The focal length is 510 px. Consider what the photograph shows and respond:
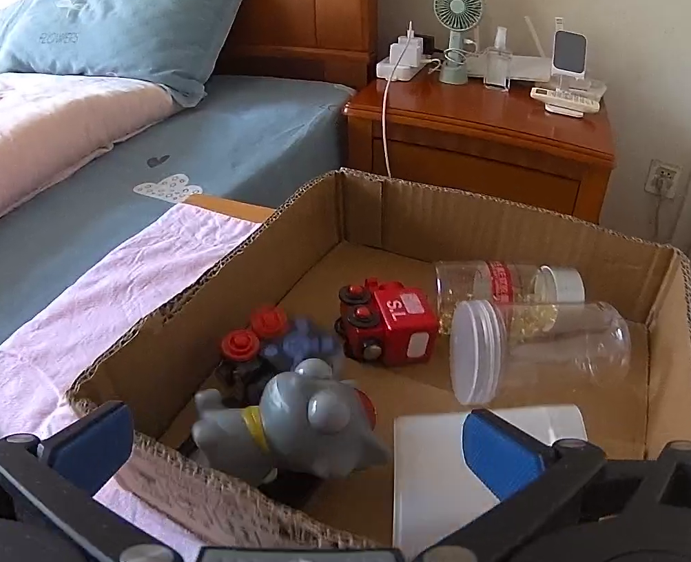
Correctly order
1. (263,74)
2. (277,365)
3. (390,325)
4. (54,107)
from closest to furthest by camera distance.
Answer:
(277,365), (390,325), (54,107), (263,74)

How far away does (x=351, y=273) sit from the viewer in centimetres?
36.2

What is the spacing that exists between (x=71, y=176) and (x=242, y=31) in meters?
0.567

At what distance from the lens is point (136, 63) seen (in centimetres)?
87.6

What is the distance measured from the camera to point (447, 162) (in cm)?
86.0

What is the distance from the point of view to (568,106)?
2.806ft

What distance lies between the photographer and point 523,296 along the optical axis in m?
0.277

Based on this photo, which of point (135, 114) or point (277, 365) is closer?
point (277, 365)

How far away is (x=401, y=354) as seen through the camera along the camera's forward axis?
283 mm

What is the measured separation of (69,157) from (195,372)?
0.616m

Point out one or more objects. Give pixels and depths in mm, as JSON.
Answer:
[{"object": "bed", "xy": [42, 176], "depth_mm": 672}, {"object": "wooden nightstand", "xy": [483, 149], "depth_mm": 821}, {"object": "cardboard box", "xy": [517, 225], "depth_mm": 326}, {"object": "red toy car", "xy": [390, 321], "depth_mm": 277}, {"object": "white container", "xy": [455, 480], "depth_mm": 187}, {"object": "grey toy animal", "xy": [304, 425], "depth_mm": 186}]

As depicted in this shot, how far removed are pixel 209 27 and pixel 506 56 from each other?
0.593 meters

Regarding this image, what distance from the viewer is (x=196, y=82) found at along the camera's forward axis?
90.9cm

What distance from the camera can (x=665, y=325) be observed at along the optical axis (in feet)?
0.882

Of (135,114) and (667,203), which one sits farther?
(667,203)

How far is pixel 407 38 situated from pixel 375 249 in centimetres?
75.7

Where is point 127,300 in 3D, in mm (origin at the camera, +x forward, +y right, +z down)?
(360, -162, 15)

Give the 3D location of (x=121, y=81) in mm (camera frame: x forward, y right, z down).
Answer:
(850, -415, -380)
